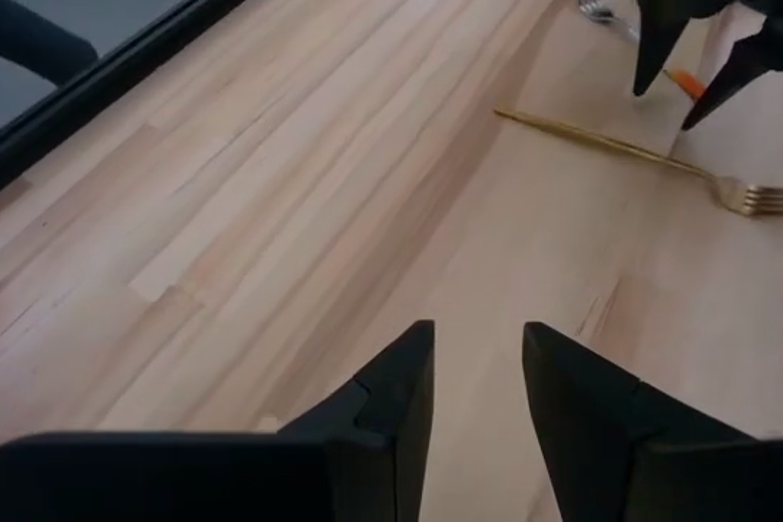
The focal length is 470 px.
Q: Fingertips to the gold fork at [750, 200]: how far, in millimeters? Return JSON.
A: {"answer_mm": 271}
